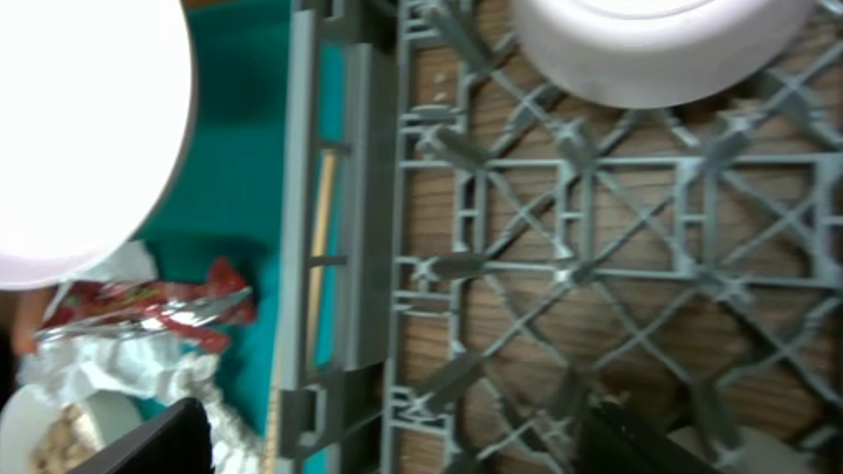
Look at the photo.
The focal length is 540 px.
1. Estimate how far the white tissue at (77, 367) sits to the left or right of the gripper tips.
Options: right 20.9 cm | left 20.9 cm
left 20.9 cm
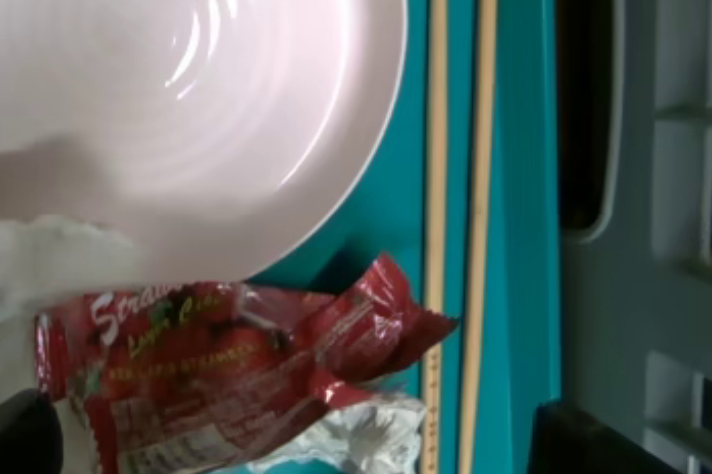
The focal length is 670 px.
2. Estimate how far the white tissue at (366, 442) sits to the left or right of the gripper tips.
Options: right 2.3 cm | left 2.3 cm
right 2.3 cm
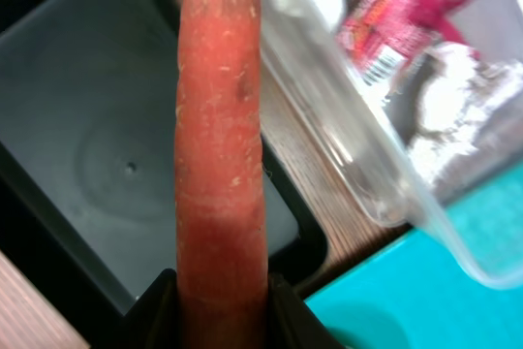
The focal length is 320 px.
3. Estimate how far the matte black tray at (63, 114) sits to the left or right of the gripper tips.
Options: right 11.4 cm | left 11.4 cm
left 11.4 cm
